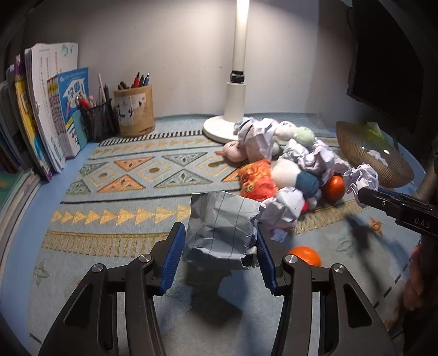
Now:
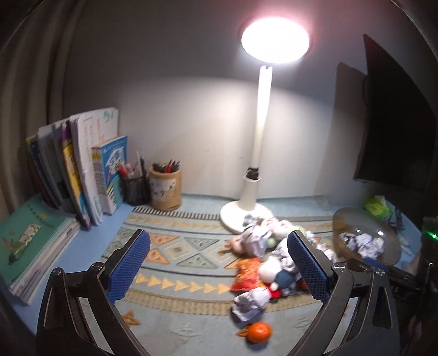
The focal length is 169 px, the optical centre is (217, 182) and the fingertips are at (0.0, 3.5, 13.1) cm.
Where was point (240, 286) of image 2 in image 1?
[254, 197]
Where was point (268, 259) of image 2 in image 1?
[279, 162]
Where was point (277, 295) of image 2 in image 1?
[305, 206]
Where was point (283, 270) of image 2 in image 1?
[304, 171]
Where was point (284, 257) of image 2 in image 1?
[298, 156]
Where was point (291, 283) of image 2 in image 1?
[317, 188]
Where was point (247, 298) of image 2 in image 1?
[275, 204]
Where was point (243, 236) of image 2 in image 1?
[239, 135]
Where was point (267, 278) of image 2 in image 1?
[286, 183]
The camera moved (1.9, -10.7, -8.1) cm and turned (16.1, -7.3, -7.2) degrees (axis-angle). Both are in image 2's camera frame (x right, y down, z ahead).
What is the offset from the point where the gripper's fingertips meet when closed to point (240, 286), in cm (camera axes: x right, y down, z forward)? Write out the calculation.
In image 1: (254, 197)
Lens distortion: too large to triangulate
Depth ≈ 25.5 cm
Right of the camera ≈ 4.2 cm
Down from the camera ≈ 18.3 cm
From the fingertips = (right, down, depth) − fingertips = (4.2, 18.3, 25.5) − (0.0, 3.5, 13.1) = (4.2, 14.8, 12.4) cm
Between the fingers? no
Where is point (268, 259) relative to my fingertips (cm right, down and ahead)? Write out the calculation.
In image 1: (279, 162)
Lens distortion: too large to triangulate
Depth ≈ 30.5 cm
Right of the camera ≈ 10.5 cm
Down from the camera ≈ 15.5 cm
From the fingertips = (right, down, depth) − fingertips = (10.5, 15.5, 30.5) − (0.0, 3.5, 13.1) = (10.5, 12.0, 17.4) cm
Between the fingers? no
